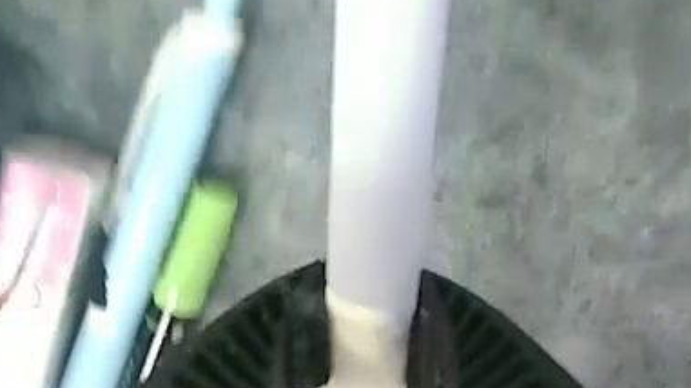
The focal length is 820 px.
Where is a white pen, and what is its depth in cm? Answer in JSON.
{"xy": [392, 2], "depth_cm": 9.8}
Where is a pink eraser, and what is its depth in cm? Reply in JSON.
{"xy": [24, 291], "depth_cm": 15.4}
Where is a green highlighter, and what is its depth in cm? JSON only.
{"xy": [198, 245], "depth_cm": 15.6}
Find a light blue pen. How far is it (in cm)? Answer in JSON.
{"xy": [165, 144], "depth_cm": 15.4}
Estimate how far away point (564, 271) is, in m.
0.169
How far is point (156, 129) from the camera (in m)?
0.154
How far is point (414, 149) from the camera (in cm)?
10.7
